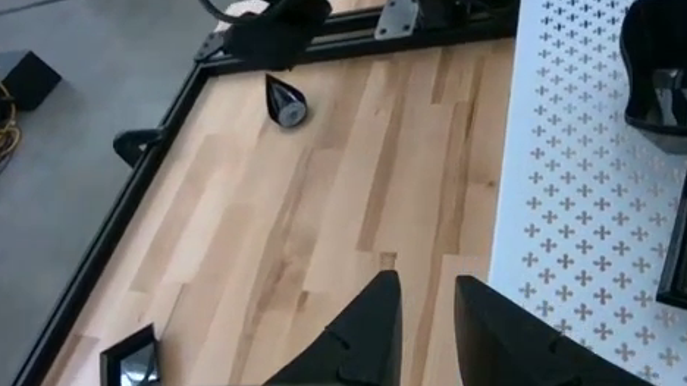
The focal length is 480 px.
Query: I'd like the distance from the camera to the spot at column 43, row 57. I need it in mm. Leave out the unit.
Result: 3311
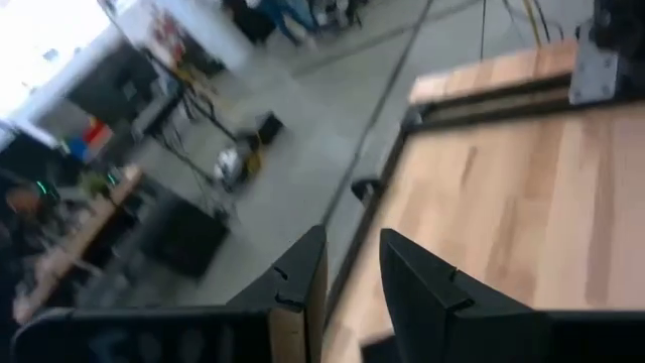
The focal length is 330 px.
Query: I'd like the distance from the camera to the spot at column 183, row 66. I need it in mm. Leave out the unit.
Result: 5164
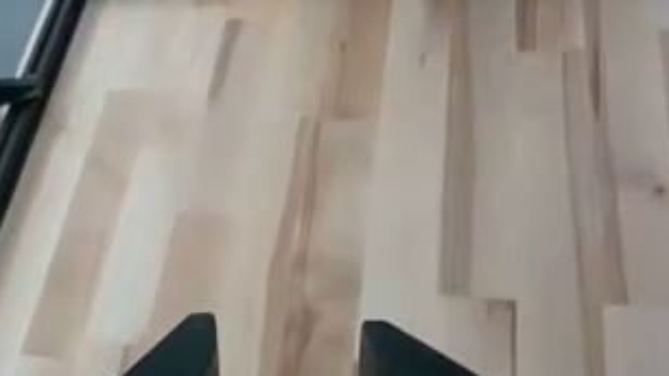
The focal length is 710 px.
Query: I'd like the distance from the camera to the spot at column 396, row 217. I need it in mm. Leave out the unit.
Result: 454
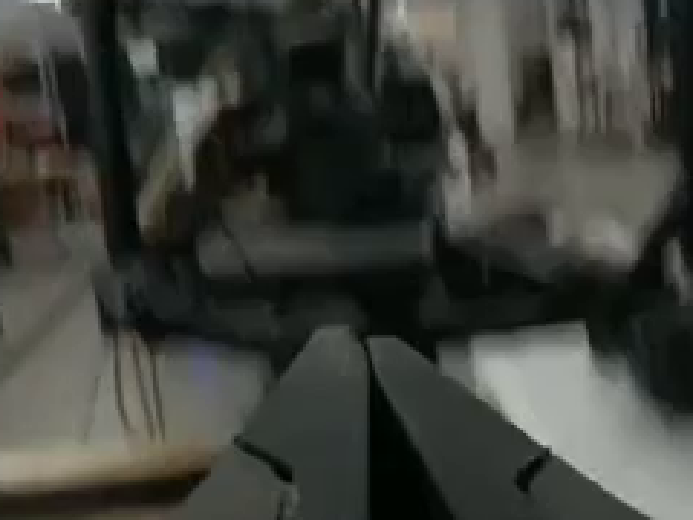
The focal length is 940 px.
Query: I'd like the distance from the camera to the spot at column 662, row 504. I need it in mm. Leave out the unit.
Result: 462
